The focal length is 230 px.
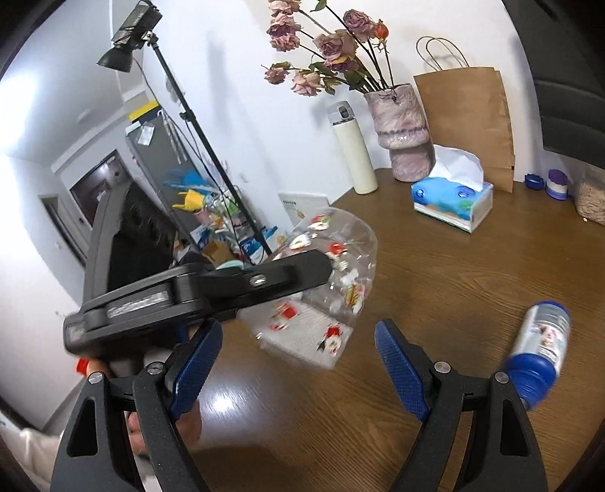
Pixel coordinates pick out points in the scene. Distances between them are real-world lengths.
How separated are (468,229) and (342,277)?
314 mm

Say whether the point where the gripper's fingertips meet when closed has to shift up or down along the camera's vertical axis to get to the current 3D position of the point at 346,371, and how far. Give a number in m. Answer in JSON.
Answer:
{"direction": "down", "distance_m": 0.093}

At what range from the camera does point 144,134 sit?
1.84 m

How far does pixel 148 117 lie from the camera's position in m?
1.79

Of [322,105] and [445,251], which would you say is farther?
[322,105]

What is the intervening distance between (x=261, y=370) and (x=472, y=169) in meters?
0.44

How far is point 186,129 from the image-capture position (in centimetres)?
179.4

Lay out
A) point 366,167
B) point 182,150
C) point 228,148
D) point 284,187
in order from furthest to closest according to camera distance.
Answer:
point 182,150 → point 228,148 → point 284,187 → point 366,167

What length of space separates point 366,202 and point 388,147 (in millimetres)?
146

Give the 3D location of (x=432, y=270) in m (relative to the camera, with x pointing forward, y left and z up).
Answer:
(0.292, -0.190, -0.019)

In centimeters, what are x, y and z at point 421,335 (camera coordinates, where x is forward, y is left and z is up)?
(23.0, -14.0, -9.0)

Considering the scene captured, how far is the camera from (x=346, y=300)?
113 millimetres

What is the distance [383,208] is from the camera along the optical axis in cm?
46.6

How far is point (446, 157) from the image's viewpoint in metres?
0.33

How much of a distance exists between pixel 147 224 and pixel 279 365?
0.758 ft

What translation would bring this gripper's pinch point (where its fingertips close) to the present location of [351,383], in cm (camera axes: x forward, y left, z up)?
(9.4, -5.6, -10.2)

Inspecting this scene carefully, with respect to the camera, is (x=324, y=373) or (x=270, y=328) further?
(x=324, y=373)

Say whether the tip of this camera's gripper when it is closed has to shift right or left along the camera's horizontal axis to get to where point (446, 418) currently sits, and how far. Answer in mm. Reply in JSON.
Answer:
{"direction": "right", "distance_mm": 42}

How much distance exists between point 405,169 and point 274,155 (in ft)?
2.49

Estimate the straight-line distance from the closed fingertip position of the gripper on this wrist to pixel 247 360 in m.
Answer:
0.22

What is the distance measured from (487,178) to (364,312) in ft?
1.30

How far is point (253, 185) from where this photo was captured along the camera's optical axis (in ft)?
4.97

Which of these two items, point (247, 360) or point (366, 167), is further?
point (366, 167)

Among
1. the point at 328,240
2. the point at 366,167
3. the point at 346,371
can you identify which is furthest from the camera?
the point at 366,167

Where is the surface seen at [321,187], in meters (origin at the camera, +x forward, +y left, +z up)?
(0.995, -0.097, 0.304)

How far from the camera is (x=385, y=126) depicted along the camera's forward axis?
43.5cm

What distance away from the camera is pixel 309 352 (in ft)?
0.35
